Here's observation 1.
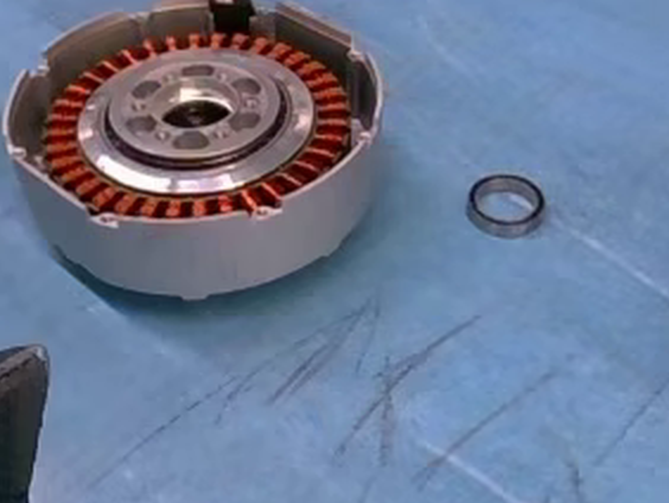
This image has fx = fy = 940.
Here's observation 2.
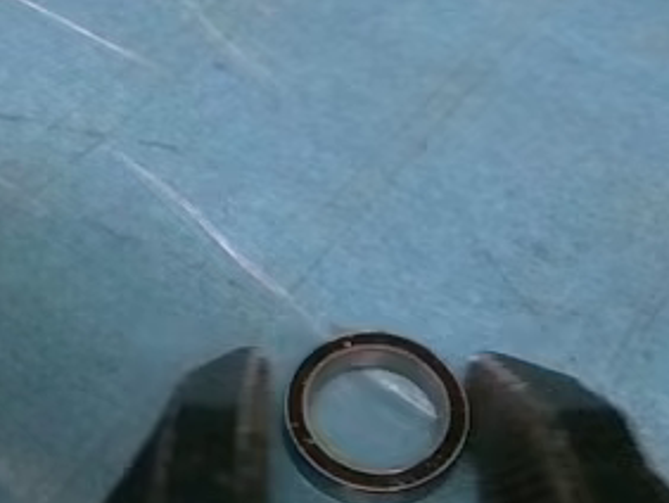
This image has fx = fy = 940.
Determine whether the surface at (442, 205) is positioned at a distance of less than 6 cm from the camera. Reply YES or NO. NO
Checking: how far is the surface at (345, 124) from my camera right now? about 14 cm
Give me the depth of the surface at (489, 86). about 15 cm
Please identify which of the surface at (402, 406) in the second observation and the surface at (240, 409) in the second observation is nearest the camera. the surface at (240, 409) in the second observation
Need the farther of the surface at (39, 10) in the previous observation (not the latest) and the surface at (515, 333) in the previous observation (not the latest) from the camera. the surface at (39, 10) in the previous observation (not the latest)
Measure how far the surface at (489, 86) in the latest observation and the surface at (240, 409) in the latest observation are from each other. about 8 cm
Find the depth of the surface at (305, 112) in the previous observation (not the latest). about 24 cm
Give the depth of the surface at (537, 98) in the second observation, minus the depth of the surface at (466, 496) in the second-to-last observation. -4 cm
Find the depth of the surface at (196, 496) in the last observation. about 7 cm
